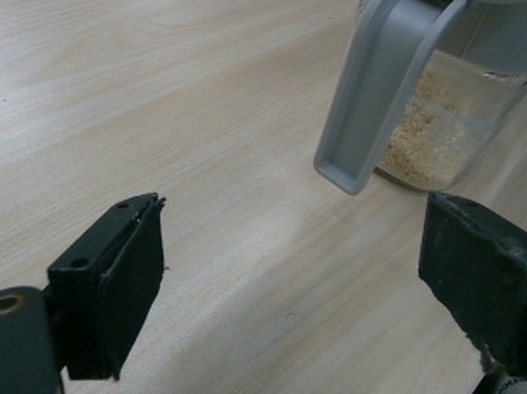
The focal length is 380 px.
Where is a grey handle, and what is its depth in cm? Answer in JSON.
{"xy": [403, 23], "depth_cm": 10.6}
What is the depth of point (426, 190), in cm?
17.3
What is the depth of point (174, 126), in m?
0.19
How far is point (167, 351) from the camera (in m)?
0.12
